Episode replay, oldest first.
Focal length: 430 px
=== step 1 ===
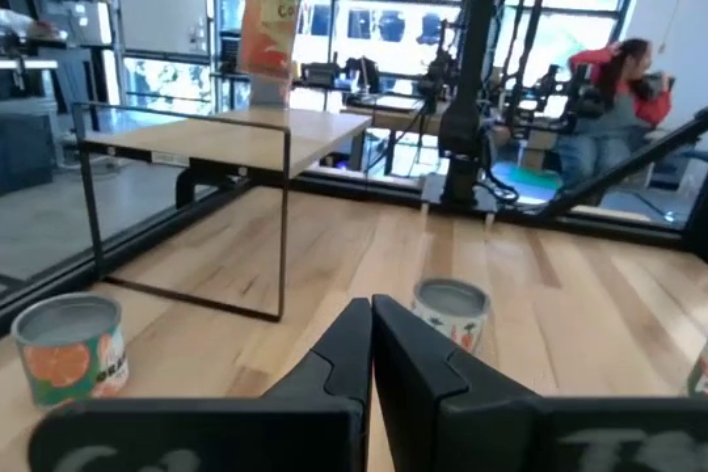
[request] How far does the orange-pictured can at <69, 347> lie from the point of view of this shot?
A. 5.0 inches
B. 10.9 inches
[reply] B
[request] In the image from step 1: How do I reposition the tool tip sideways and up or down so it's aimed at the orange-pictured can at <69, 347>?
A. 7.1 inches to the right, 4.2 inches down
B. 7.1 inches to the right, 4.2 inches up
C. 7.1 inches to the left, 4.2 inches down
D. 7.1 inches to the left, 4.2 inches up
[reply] C
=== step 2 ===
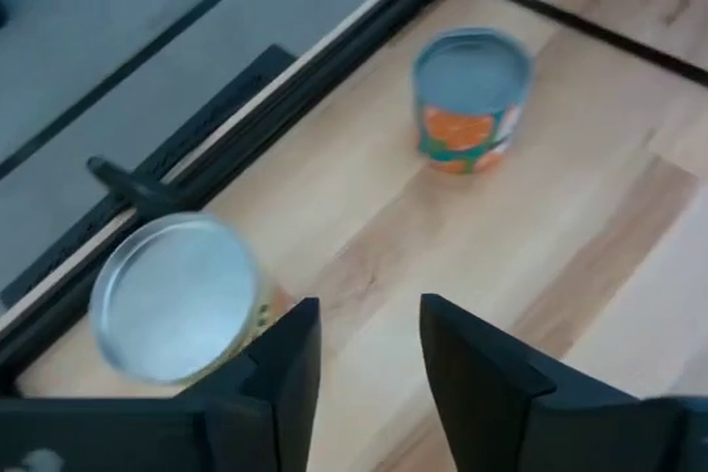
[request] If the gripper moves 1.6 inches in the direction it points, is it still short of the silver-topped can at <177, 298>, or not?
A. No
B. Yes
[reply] B
